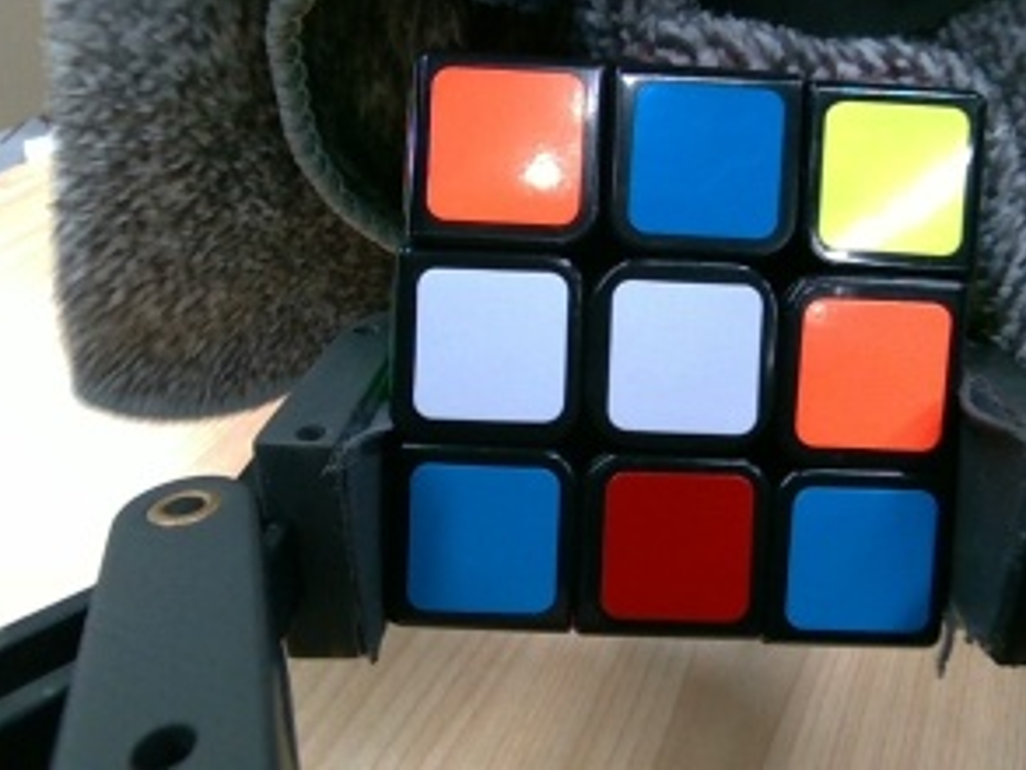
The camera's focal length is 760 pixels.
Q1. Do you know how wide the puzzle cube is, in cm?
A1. 6.0

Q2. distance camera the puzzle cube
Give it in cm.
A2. 8.2

